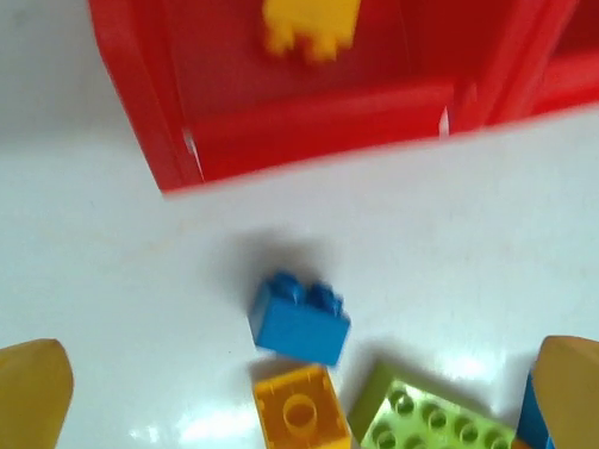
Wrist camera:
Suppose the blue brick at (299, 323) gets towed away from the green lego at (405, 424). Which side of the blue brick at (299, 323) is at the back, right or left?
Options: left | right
right
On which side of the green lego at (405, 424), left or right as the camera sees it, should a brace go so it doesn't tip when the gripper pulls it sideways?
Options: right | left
left
